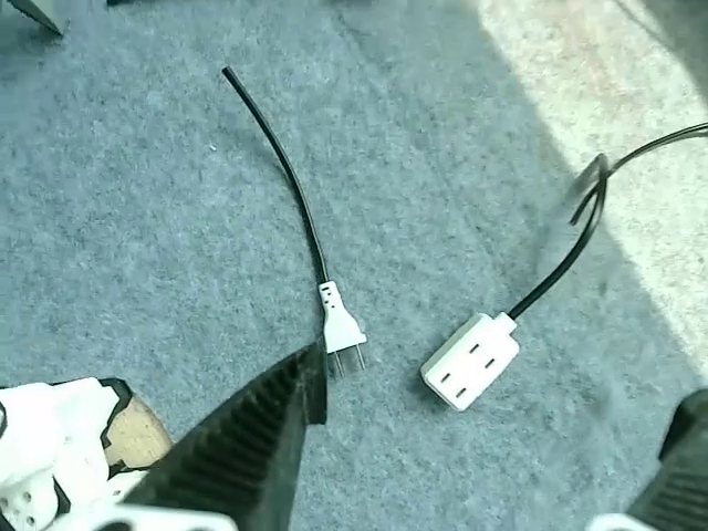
Input: Next, the distance between the surface at 75,375 and the surface at 180,462.
a) 239 mm
b) 498 mm
Output: a)
Input: Next, the distance between the surface at 204,289 and the surface at 562,233.
a) 207 mm
b) 103 mm
Output: a)
Input: Next, the distance between the surface at 501,220 and the surface at 355,152.
a) 141 mm
b) 216 mm
c) 92 mm
Output: c)
